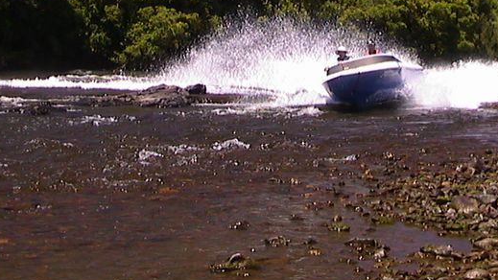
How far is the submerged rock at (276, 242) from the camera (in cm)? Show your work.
Opposite edges: (263, 242), (290, 240)
Real size: about 38.7 cm
Apparent size = sqrt((290 - 263)^2 + (242 - 240)^2) = 27 px
Focal length: about 780 px
Depth = focal length * real size / apparent size = 780 * 38.7 / 27 = 1118.0 cm
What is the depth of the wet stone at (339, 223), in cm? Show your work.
Opposite edges: (328, 226), (349, 226)
Real size: about 34.2 cm
Apparent size = 349 - 328 = 21 px
Depth = focal length * real size / apparent size = 780 * 34.2 / 21 = 1270.3 cm
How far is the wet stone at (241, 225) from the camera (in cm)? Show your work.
Opposite edges: (230, 225), (249, 225)
Real size: about 31.2 cm
Apparent size = 249 - 230 = 19 px
Depth = focal length * real size / apparent size = 780 * 31.2 / 19 = 1280.8 cm
